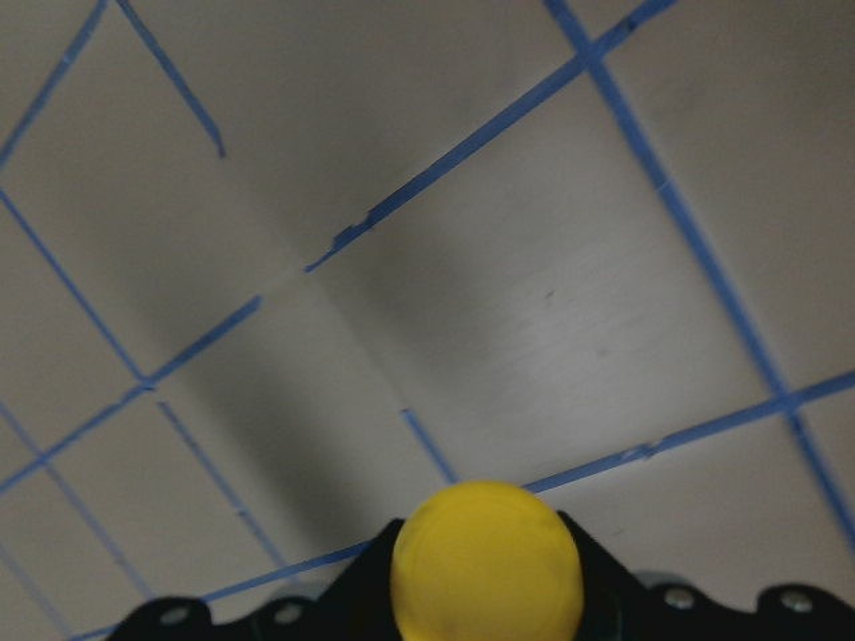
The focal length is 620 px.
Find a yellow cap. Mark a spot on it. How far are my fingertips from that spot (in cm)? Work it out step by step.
Where the fingertips would meet: pixel (476, 548), depth ≈ 16.0 cm
Yellow cap: pixel (485, 560), depth ≈ 12.7 cm
Ahead = object depth - fingertip depth = 12.7 - 16.0 = -3.3 cm
Right of the fingertips ≈ 0.0 cm
Down from the fingertips ≈ -1.0 cm
Distance = √(ahead² + right² + down²) = √((-3.3)² + 0.0² + (-1.0)²) = 3.4 cm
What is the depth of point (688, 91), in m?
0.335
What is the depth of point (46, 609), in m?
0.880
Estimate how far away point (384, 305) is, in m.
0.463
